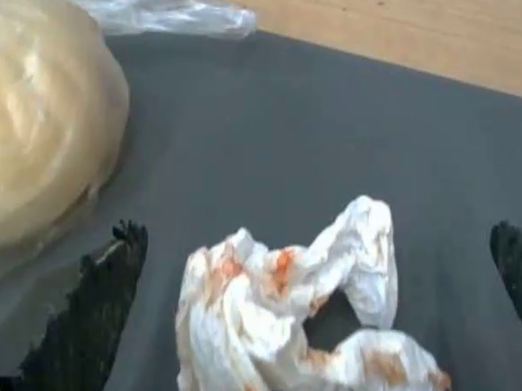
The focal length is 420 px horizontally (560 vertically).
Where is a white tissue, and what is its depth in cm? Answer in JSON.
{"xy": [238, 318], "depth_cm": 10.9}
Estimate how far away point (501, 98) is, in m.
0.22
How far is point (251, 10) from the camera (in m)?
0.23
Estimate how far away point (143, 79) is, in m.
0.19
